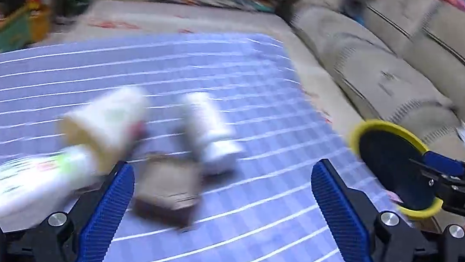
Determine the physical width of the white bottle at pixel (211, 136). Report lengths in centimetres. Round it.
4 cm wide.
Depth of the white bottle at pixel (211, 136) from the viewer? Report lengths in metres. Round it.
The white bottle at pixel (211, 136) sits about 0.26 m away.
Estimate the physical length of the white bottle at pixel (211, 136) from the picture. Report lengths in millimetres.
around 94 mm
